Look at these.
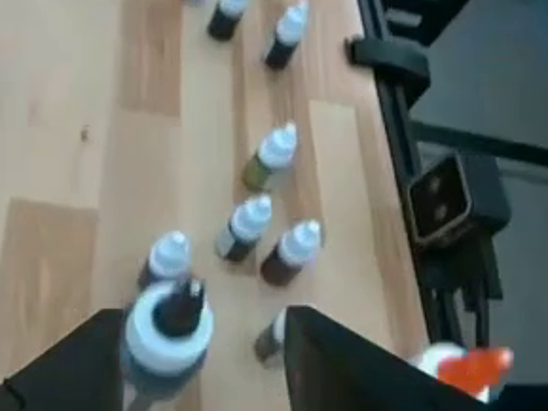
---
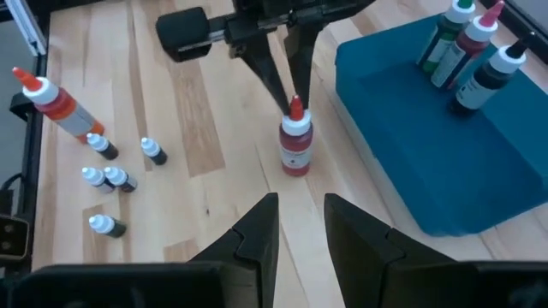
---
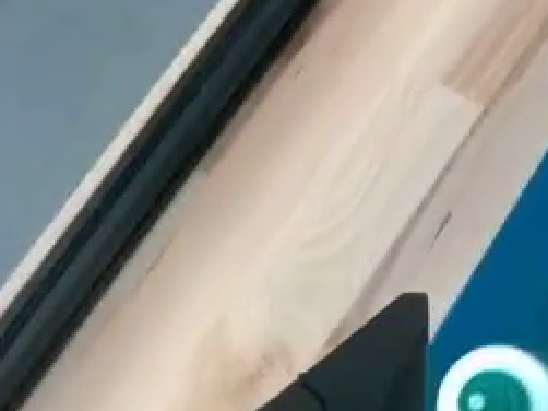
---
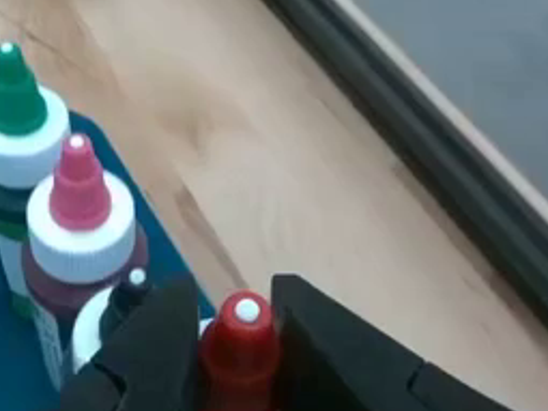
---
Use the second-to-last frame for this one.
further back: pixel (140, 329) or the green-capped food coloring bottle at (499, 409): pixel (140, 329)
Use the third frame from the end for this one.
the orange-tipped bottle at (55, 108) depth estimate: 30.7 cm
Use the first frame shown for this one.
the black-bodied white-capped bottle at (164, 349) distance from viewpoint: 19.1 cm
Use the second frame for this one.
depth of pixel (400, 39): 37.1 cm
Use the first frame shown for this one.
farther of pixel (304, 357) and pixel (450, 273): pixel (450, 273)
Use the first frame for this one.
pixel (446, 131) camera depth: 187.2 cm
